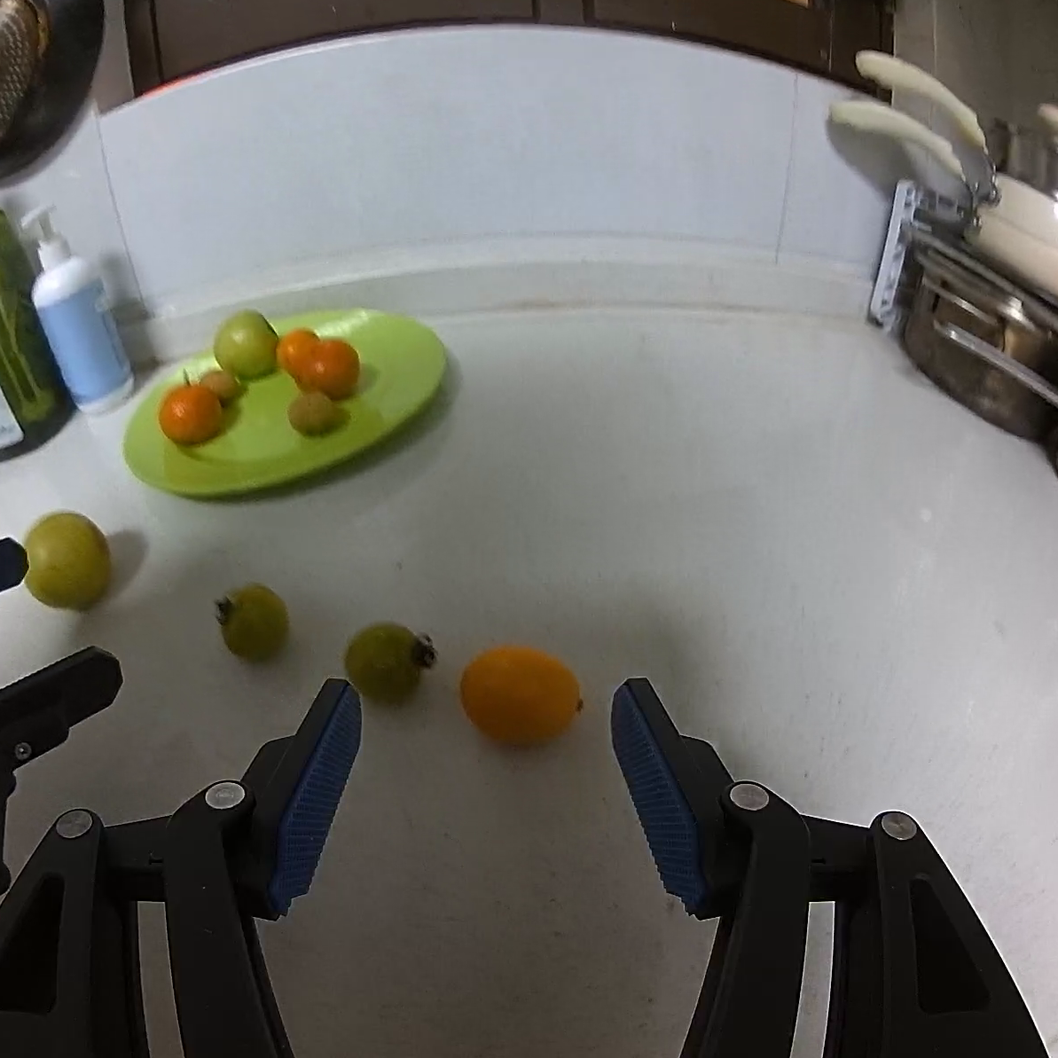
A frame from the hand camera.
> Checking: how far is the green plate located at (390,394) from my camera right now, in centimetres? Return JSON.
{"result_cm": 31.7}
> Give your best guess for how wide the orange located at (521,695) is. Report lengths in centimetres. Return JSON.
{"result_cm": 3.8}
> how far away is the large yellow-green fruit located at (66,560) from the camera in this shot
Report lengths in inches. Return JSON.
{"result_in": 7.9}
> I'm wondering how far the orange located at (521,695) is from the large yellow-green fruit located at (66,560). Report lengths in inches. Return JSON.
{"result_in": 8.4}
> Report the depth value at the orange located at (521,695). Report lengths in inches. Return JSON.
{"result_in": 6.4}
